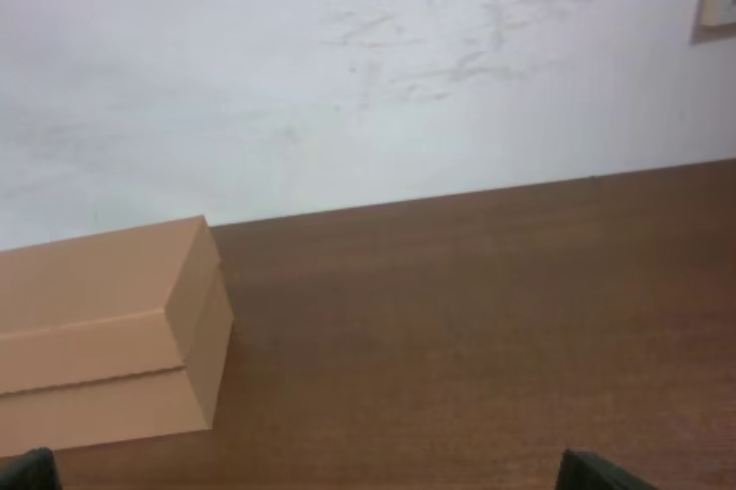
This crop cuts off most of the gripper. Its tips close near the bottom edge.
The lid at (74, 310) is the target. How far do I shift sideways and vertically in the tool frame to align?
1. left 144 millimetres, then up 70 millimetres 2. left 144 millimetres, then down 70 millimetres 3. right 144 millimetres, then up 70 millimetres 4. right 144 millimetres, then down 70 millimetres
2
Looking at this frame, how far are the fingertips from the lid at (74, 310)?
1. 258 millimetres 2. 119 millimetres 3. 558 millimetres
1
